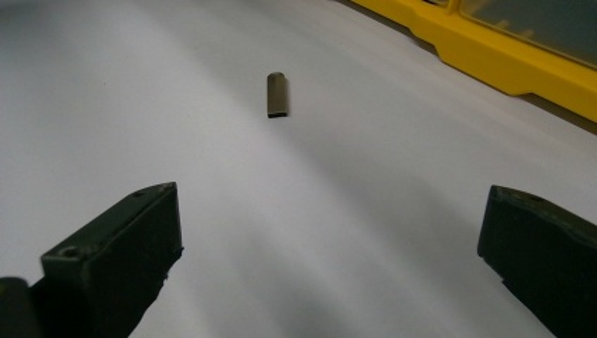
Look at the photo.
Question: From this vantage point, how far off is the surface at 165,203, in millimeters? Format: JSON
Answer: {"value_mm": 78}

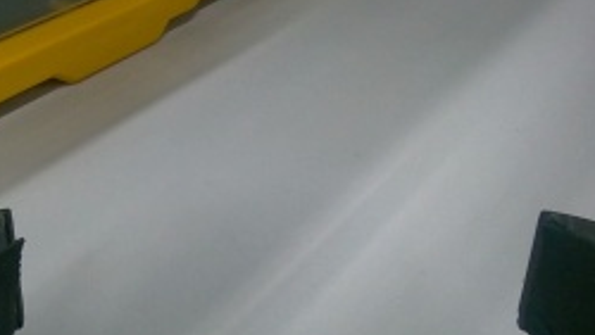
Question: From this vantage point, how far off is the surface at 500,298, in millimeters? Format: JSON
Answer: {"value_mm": 173}

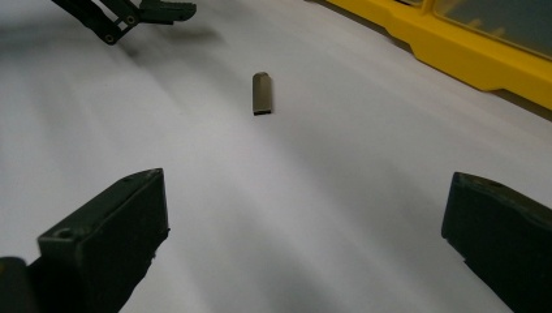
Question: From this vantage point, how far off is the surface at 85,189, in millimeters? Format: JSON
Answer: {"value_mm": 175}

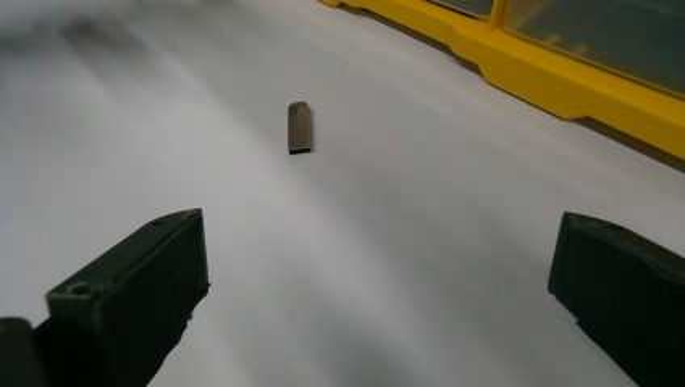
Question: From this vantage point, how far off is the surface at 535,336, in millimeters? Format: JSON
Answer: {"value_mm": 127}

